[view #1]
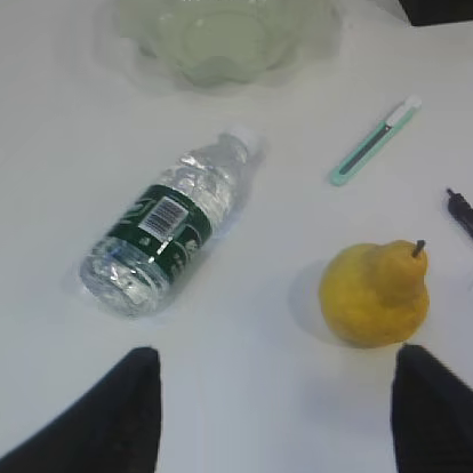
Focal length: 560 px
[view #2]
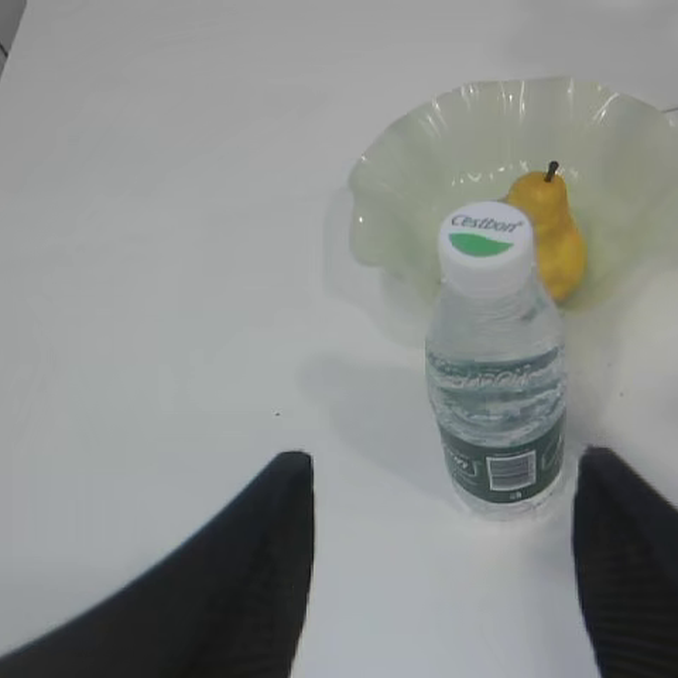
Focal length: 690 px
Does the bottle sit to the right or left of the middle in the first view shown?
Left.

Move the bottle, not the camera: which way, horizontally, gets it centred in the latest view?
Left.

